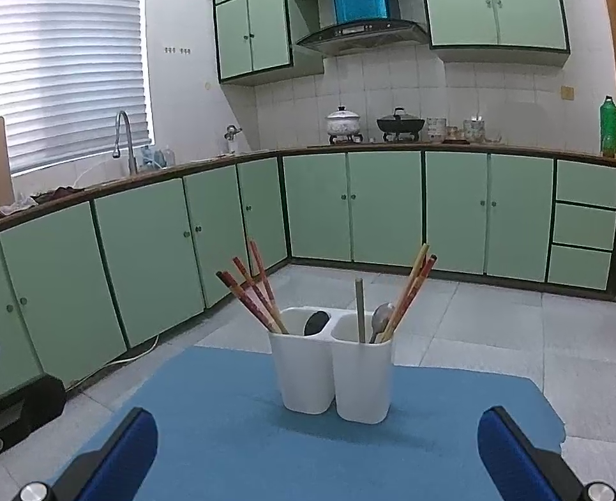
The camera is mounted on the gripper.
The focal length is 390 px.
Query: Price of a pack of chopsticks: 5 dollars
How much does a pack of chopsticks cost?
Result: A pack of chopsticks costs 5 dollars.
Query: How far apart are the spot @ (315, 323) and the white two-compartment utensil holder @ (340, 366) in real space, point to point in cm? A rough figure will do.
Result: 7 centimetres
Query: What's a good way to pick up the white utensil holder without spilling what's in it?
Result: Keep it upright and lift gently
Query: What depth would a depth sensor at the camera report for the spot @ (315, 323) in cm? A rough figure will do.
Result: 48 centimetres
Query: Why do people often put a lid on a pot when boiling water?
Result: A lid traps heat, so the water boils faster and uses less energy.
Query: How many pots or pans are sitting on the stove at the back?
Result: Two
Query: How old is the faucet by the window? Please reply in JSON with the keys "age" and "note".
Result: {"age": null, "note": "The photo can't show how old the faucet is."}
